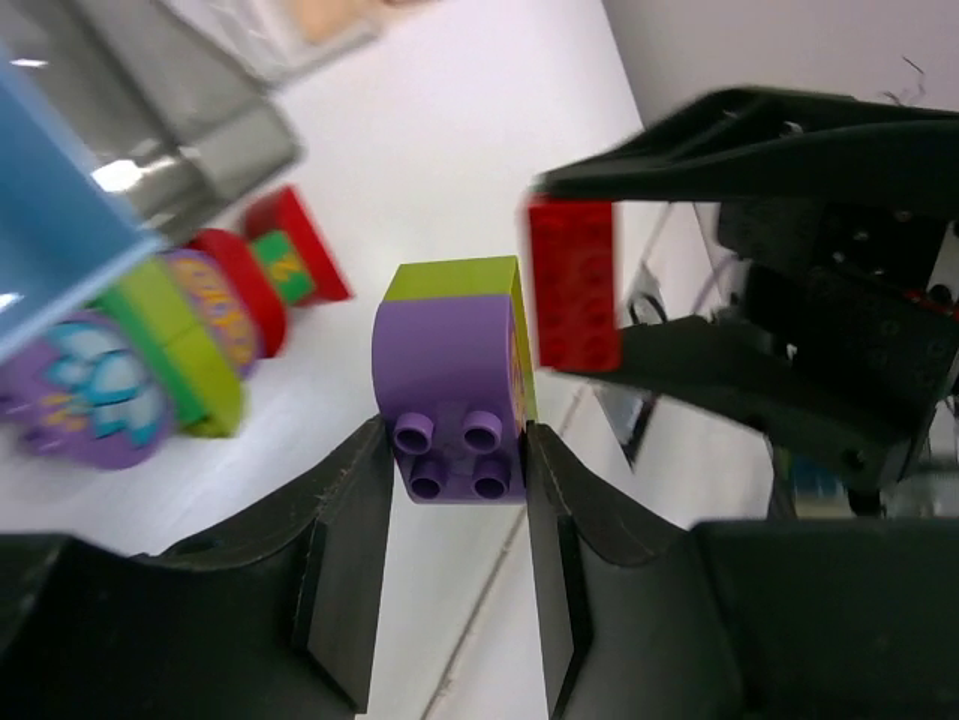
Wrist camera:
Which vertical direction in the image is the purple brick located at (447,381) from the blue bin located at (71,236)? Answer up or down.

Down.

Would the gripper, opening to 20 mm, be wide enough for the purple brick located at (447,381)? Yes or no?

No.

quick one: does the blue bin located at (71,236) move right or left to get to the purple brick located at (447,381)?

Right.

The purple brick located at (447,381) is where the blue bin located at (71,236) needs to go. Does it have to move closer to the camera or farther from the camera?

Closer.

